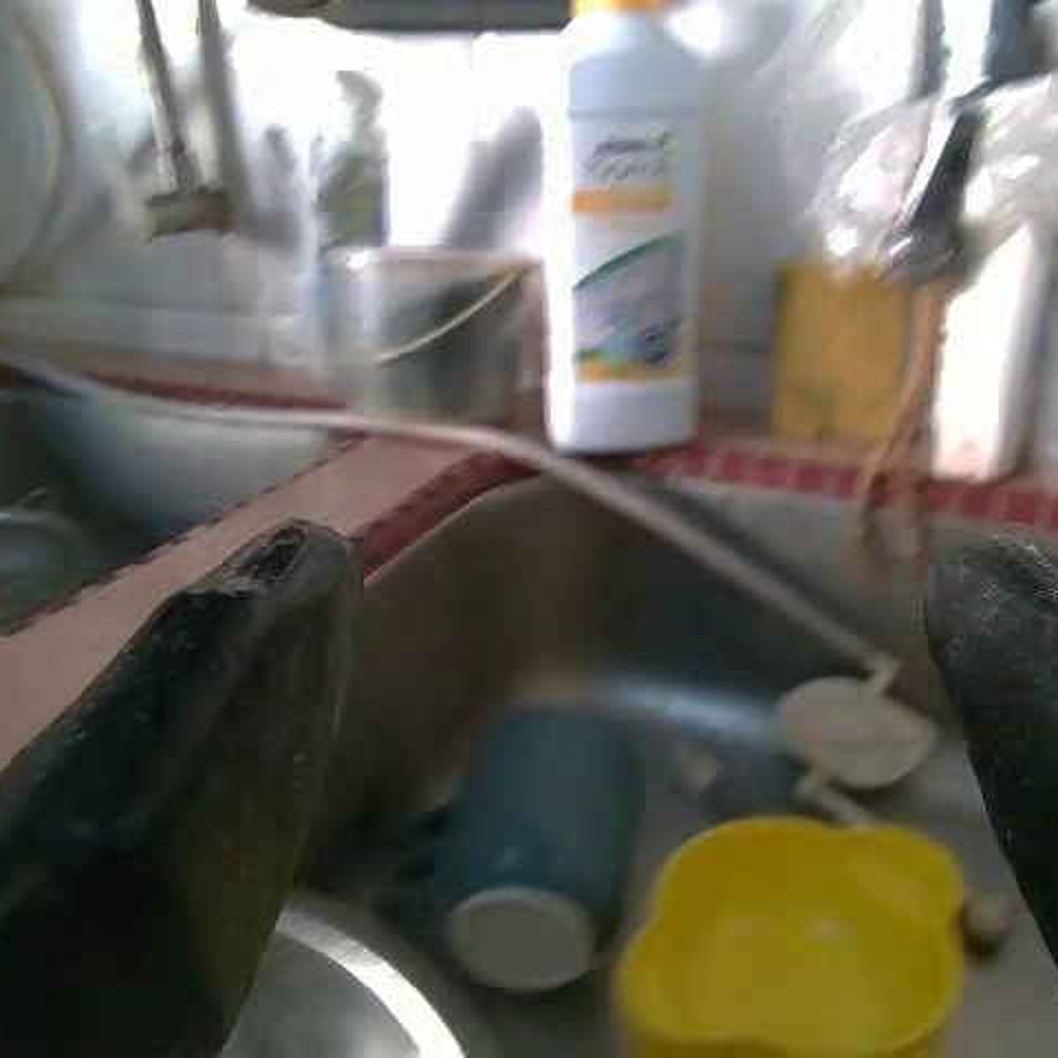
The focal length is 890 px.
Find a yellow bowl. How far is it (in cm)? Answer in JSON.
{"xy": [799, 937], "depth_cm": 34.7}
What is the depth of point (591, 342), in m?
0.446
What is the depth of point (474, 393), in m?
0.481
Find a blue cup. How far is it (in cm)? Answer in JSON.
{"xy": [527, 854], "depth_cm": 34.8}
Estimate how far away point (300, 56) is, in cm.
56.2
